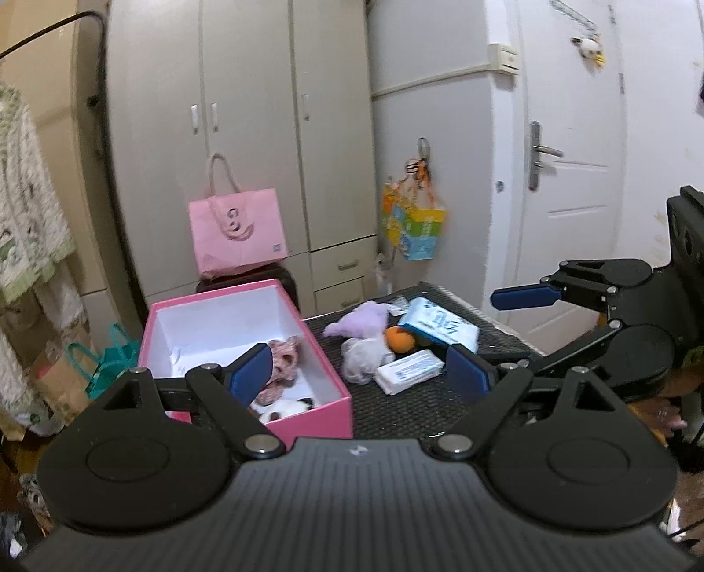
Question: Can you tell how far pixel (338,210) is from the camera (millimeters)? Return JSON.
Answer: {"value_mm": 1381}

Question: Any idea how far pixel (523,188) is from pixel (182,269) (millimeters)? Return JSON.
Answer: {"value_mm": 1209}

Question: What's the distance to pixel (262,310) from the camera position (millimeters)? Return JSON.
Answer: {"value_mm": 509}

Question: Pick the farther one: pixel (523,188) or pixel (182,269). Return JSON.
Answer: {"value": "pixel (182,269)"}

